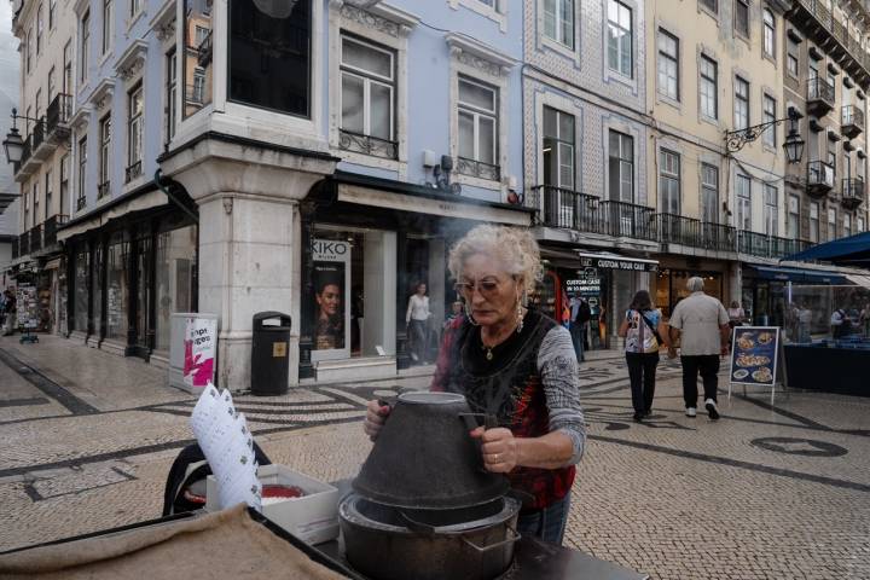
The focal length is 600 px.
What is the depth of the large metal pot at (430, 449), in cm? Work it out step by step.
Endpoints: (353, 483), (508, 483)
Physical size ≈ 33.5 cm
Apparent size = 508 - 353 = 155 px
Distance = focal length × physical size / apparent size = 600 × 33.5 / 155 = 129.7 cm
